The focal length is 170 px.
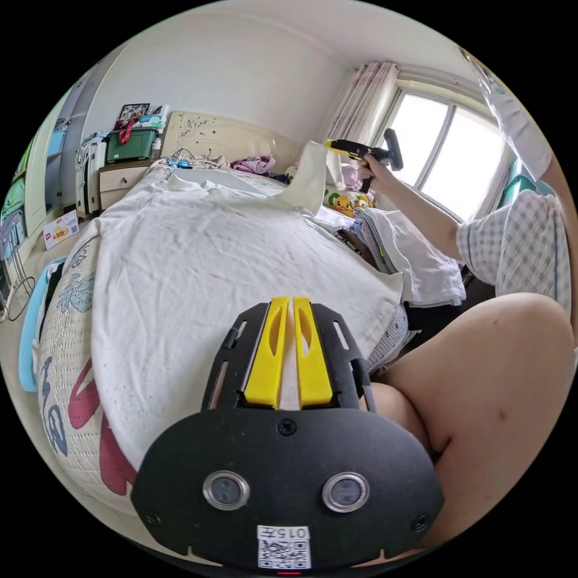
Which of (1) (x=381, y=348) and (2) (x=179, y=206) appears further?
(2) (x=179, y=206)

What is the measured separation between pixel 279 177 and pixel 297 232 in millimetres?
1863

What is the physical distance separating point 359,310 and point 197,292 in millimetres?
251

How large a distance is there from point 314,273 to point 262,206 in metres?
0.377

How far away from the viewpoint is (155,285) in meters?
0.166

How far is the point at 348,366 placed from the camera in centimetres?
7.1

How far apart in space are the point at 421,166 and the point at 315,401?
2.525 m

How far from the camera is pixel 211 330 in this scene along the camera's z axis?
15.6cm

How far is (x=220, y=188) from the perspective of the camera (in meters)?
0.567

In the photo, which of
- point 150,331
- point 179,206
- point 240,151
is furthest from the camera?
point 240,151

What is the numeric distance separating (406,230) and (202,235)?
0.621 m

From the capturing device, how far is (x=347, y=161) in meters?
1.677

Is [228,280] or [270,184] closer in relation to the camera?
[228,280]

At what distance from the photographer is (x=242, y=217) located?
413 mm

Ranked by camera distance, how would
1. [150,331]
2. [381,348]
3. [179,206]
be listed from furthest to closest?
[179,206] → [381,348] → [150,331]

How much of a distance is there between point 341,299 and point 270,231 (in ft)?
0.781

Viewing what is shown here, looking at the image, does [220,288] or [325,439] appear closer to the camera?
[325,439]

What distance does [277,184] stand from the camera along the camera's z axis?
1.462 metres

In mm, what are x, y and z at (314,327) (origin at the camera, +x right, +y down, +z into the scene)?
(13, 19, 95)

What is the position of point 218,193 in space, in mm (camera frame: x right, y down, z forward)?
(-262, -360, 517)

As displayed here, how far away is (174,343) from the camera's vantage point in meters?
0.129

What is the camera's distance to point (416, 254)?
0.449 m

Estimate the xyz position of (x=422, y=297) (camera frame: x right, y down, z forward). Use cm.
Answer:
(37.4, 1.1, 39.6)
